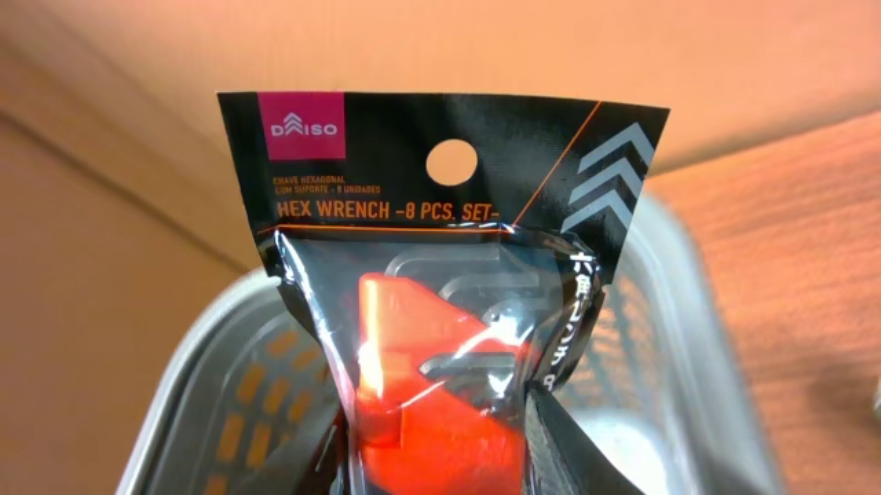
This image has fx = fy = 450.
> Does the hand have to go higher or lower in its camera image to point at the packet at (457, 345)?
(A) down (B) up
(B) up
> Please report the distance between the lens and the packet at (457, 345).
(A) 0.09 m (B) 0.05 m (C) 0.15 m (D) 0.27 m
(A) 0.09 m
